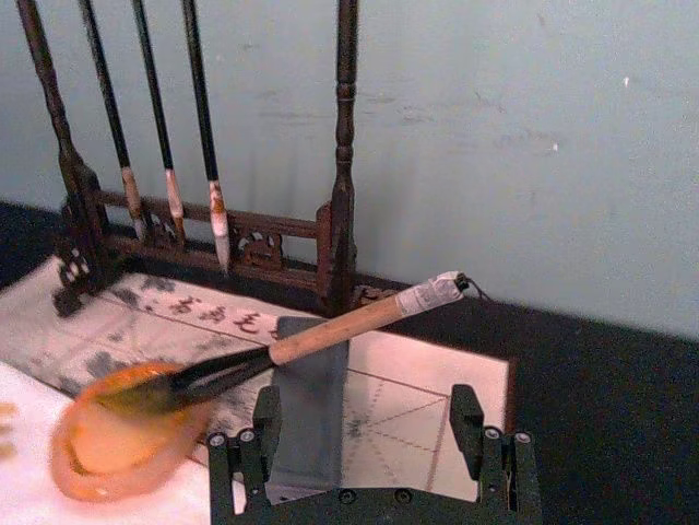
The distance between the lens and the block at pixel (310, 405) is 241 mm.
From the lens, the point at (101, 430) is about 273 mm away.
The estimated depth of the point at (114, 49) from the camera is 455 mm.
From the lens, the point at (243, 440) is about 139 mm away.
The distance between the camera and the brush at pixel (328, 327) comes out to 236 mm.
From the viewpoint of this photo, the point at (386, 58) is 363 mm away.
